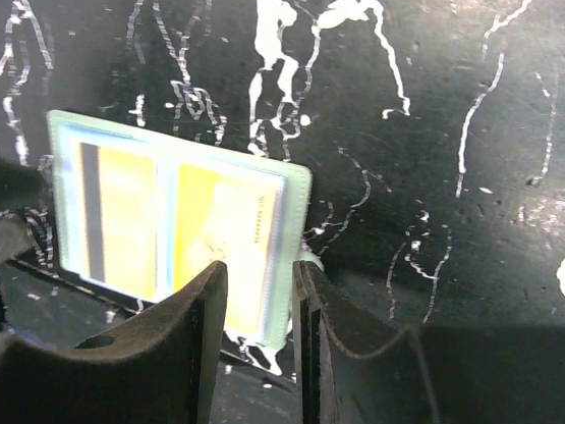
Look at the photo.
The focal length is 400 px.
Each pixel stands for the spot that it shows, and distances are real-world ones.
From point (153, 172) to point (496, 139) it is 15.8 centimeters.
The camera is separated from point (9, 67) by 23.5 centimeters.
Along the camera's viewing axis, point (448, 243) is 17.0 centimeters out.
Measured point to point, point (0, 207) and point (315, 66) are 16.9 centimeters apart.
